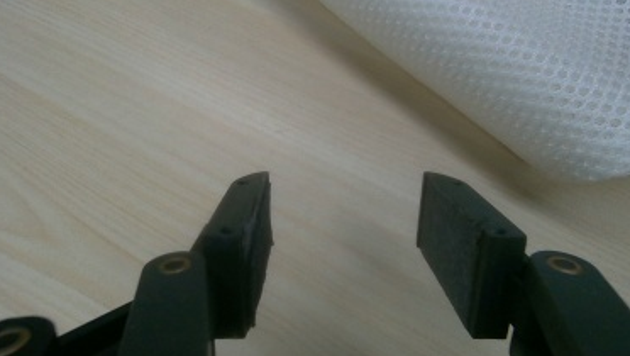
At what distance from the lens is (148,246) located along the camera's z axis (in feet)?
0.46

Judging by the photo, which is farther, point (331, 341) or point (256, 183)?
point (331, 341)

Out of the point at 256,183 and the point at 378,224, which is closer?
the point at 256,183

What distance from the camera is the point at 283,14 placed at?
0.538ft

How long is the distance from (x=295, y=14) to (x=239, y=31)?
0.086 ft

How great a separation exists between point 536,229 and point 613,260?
28mm

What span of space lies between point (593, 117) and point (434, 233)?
7.4 centimetres

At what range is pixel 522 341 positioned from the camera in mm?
67

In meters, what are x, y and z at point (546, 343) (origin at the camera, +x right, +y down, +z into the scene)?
(0.039, 0.028, 0.062)

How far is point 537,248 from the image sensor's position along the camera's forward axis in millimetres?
136

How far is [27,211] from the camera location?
0.479 feet

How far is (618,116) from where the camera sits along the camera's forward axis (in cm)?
11.8

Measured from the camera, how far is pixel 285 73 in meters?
0.15

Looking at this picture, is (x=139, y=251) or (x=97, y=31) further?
(x=97, y=31)

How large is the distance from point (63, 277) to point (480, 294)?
0.14 meters

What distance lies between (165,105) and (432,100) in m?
0.11

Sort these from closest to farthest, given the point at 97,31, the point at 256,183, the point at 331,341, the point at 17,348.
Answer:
1. the point at 17,348
2. the point at 256,183
3. the point at 331,341
4. the point at 97,31

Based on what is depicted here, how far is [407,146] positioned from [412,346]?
7.4 centimetres

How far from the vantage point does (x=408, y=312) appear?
0.430 feet

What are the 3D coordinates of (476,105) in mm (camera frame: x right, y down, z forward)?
(59, -26, 134)

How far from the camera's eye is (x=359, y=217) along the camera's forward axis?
0.14 m

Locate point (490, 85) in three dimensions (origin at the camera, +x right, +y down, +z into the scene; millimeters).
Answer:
(61, -32, 127)

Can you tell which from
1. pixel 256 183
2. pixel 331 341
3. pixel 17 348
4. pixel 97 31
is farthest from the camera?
pixel 97 31
